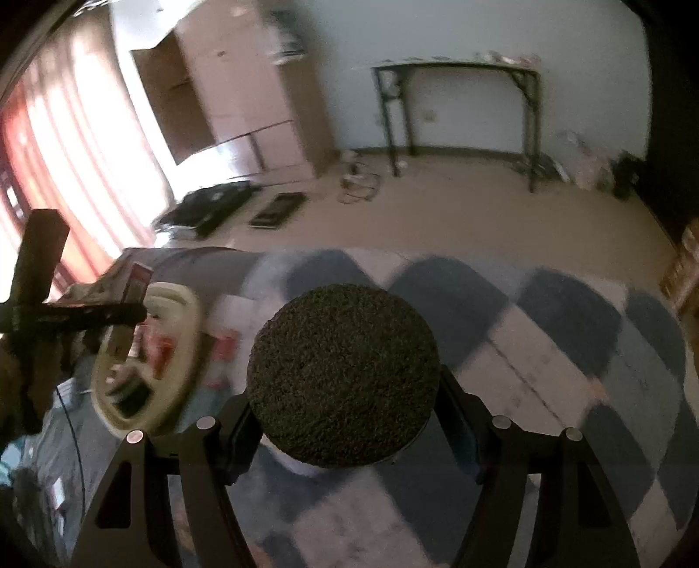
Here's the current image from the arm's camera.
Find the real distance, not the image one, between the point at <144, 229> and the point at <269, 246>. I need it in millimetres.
1308mm
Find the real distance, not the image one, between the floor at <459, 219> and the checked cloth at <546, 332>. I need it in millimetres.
1068mm
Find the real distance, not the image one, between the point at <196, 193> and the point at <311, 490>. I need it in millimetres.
2243mm
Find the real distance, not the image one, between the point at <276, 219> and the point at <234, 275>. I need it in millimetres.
1074mm
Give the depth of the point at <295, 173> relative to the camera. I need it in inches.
68.2in
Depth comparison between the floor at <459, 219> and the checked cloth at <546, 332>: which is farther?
the floor
